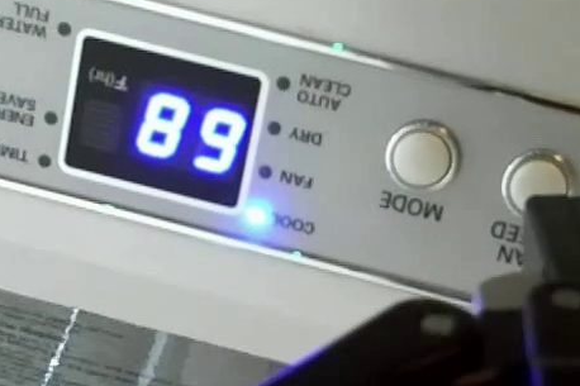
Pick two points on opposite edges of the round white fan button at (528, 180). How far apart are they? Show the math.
True size ≈ 1.5 cm
Edges: (503, 191), (569, 165)
Size in the image = sqrt((569 - 503)^2 + (191 - 165)^2) = 71 px
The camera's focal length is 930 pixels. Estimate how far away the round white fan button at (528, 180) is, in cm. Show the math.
Distance = focal length * true size / size in the image = 930 * 1.5 / 71 = 19.6 cm
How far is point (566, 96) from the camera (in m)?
0.195
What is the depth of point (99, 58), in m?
0.201
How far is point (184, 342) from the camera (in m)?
0.246
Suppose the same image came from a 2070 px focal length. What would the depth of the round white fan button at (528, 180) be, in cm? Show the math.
Distance = focal length * true size / size in the image = 2070 * 1.5 / 71 = 43.7 cm
